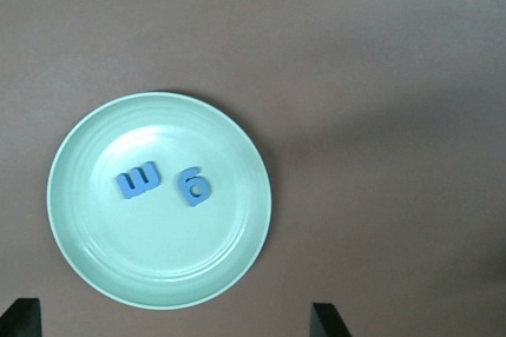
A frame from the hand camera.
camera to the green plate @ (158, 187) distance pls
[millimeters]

About 423 millimeters from the camera.

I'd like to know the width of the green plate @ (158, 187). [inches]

I'd say 8 inches.

